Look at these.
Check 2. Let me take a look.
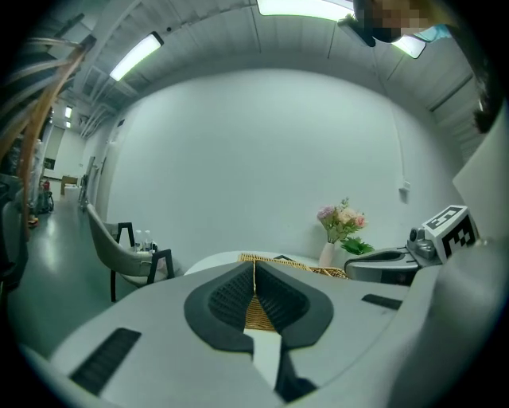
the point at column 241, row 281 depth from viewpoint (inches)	3
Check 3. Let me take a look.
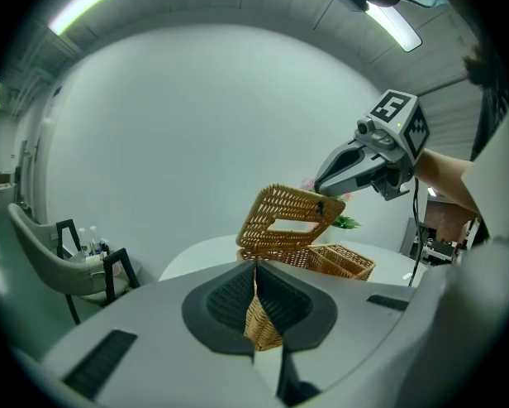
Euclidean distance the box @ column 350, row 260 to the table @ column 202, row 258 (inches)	14
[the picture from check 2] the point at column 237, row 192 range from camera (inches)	29
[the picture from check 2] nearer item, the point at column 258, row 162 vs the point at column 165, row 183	point at column 258, row 162
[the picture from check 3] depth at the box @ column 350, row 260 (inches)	9
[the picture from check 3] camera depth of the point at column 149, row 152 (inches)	20
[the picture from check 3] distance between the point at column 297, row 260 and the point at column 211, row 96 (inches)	32
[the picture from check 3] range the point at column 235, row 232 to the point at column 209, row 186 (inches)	10
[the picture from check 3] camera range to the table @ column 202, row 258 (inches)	12
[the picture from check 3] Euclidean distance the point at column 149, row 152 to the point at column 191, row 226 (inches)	18
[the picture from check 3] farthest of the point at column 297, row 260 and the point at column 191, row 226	point at column 191, row 226
